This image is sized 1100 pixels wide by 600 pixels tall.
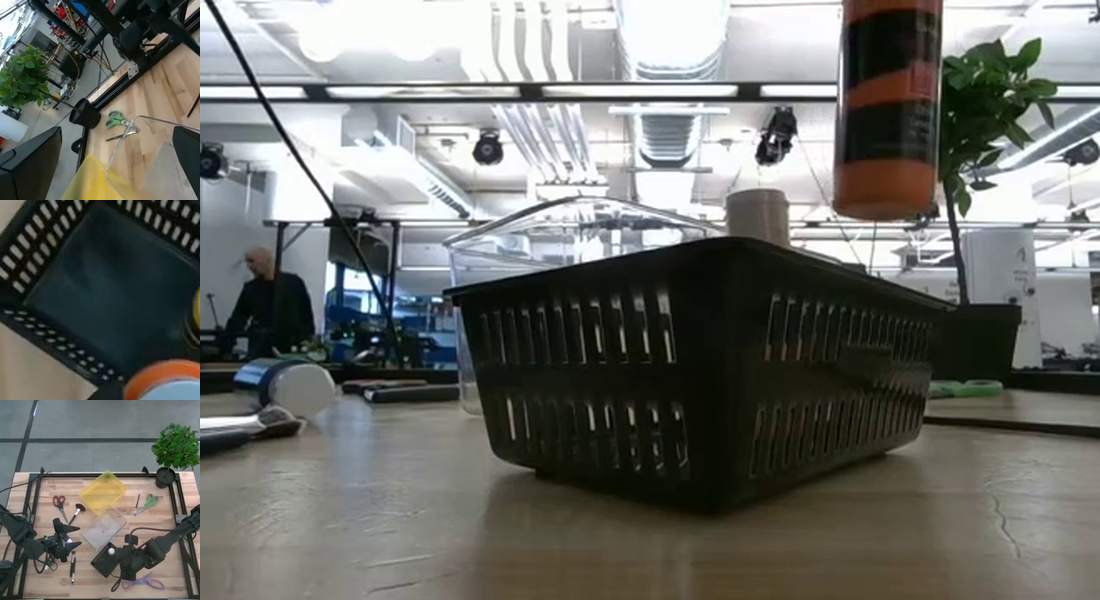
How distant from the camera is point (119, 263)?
28.0 cm

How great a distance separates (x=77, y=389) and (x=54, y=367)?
2.0 cm

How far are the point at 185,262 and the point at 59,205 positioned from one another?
0.278 feet

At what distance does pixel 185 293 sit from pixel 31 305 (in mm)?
96

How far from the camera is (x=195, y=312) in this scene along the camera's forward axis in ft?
0.672

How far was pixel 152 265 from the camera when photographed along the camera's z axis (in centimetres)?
27.8

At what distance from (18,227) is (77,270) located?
0.057 meters

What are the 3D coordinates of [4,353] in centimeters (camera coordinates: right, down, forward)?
(-5.8, 3.3, 27.5)

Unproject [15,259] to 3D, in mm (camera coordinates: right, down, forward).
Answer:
(-45, -21, 246)

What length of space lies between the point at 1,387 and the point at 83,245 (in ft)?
0.332

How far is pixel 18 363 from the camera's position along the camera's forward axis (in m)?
0.273

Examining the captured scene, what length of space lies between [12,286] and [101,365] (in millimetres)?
68

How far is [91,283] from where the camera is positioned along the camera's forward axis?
27.8 cm

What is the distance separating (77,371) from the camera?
0.707ft

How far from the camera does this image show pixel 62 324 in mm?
274

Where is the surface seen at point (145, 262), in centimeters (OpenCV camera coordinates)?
(2.9, -2.4, 27.9)

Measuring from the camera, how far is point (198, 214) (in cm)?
24.2

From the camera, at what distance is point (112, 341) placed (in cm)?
27.1
